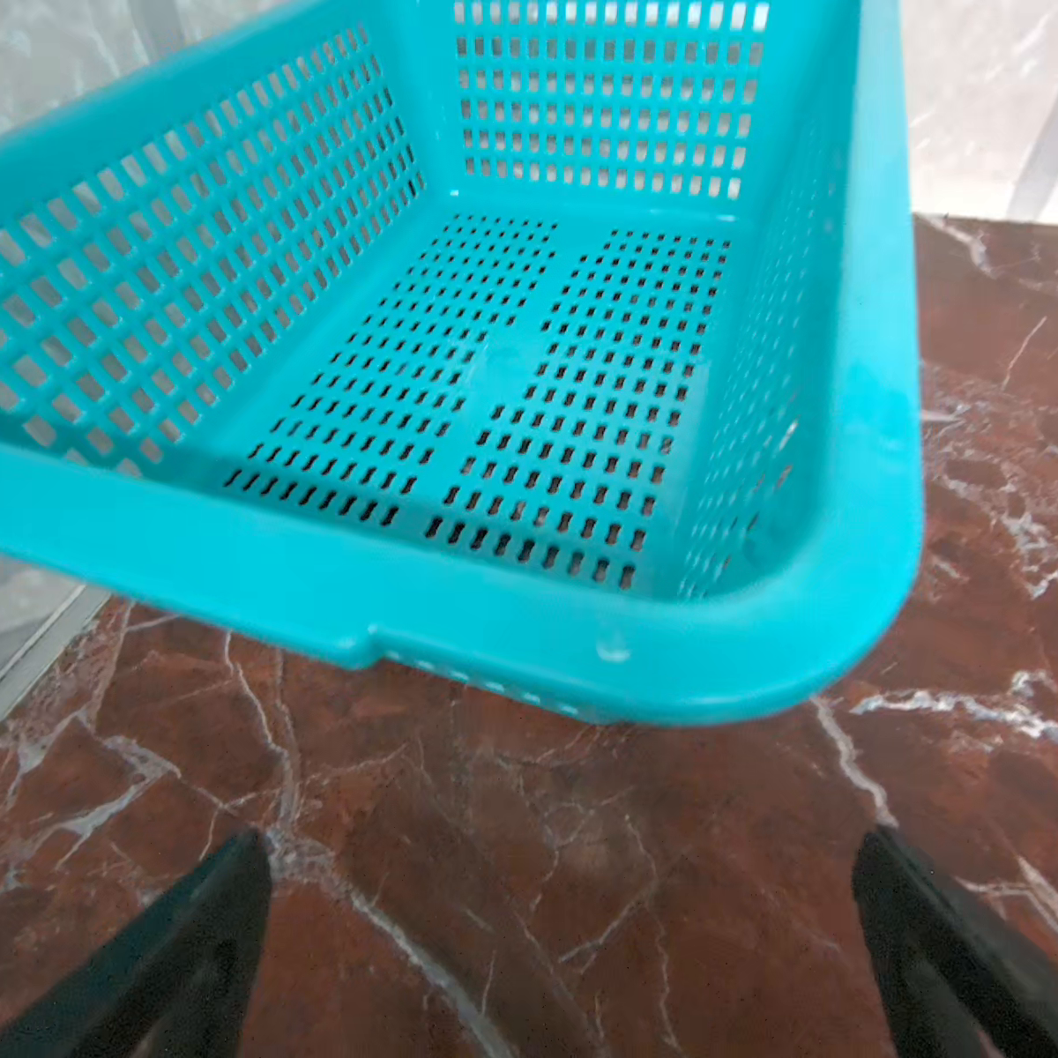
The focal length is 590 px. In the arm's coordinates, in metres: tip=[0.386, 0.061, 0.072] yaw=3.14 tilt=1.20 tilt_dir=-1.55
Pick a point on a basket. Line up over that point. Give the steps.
Basket: pixel (547, 660)
Where the gripper would land: (576, 944)
Offset right in the picture ≈ 0.001 m
Offset up in the picture ≈ 0.010 m
Picture right, in the arm's axes = (cos(yaw), sin(yaw)) = (cos(3.14), sin(3.14)) = (-1.000, 0.002)
Picture up, in the arm's axes = (-sin(yaw), cos(yaw)) = (-0.002, -1.000)
Move = offset right × picture right + offset up × picture up = 0.001 × (-1.000, 0.002) + 0.010 × (-0.002, -1.000) = (-0.001, -0.010) m
New position = tip + move = (0.386, 0.061) + (-0.001, -0.010) = (0.385, 0.051) m
Length of the move = √((-0.001)² + (-0.010)²) = 0.010 m
Already lined up (within 0.02 m)? 0.010 < 0.02, so yes
